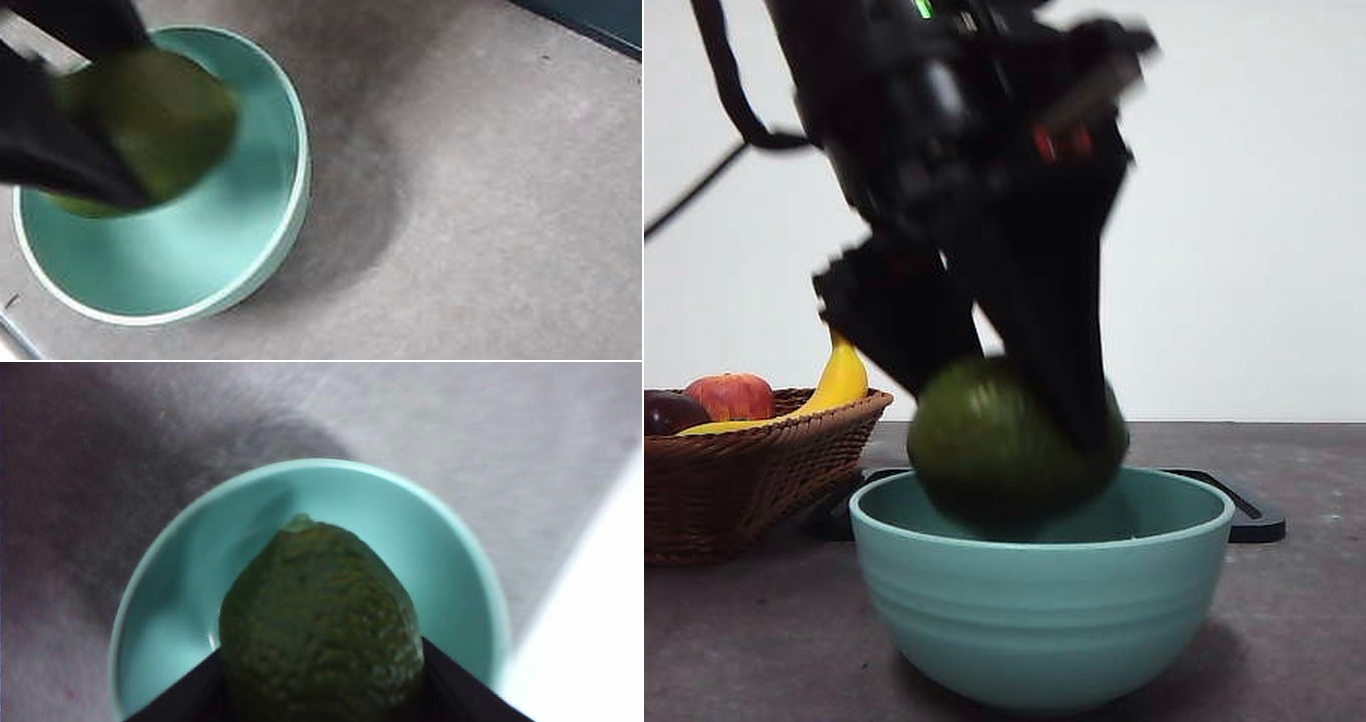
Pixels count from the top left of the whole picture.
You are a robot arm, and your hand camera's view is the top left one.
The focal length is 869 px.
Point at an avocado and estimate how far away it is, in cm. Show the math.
Location: (150, 120)
Opposite edges: (105, 59), (211, 167)
Apparent size = √((211 − 105)² + (167 − 59)²) = 151 px
Actual size ≈ 4.9 cm
Depth = focal length × actual size / apparent size = 869 × 4.9 / 151 = 28.2 cm
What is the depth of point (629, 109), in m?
0.325
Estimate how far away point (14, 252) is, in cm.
40.4
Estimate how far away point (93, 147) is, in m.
0.257
